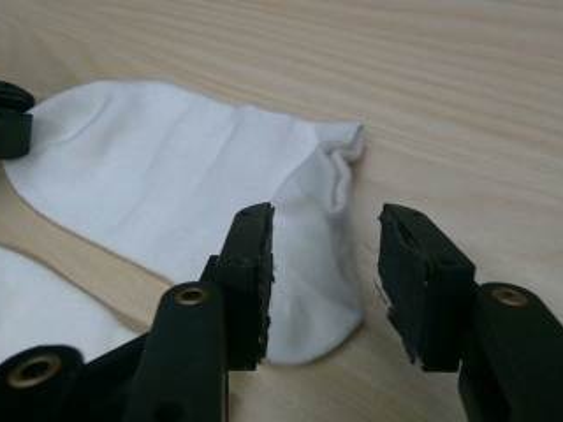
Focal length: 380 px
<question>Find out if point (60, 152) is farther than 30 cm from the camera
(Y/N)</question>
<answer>N.</answer>
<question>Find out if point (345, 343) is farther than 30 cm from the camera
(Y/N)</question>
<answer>N.</answer>
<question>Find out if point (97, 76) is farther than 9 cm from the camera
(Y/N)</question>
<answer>Y.</answer>
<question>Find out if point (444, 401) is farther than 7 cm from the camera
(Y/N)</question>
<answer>Y.</answer>
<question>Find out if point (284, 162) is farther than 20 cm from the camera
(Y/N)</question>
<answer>N.</answer>
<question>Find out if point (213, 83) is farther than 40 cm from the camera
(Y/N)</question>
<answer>N.</answer>
